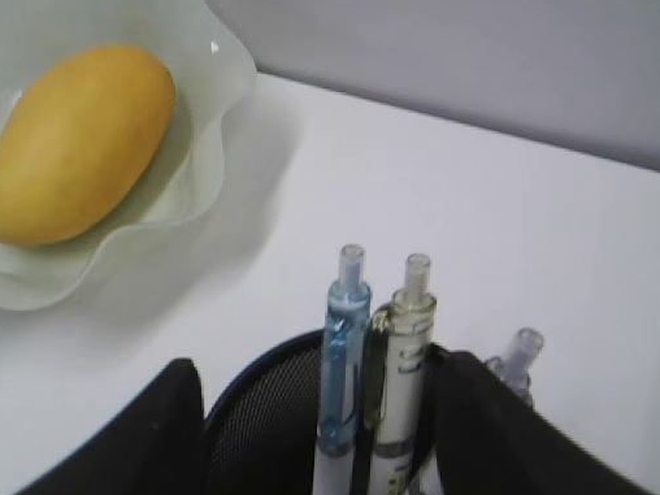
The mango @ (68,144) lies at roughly 27.8 cm from the camera.
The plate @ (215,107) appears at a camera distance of 30.6 cm.
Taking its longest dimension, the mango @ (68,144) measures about 11.0 cm.
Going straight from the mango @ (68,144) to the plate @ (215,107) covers 6.9 cm.
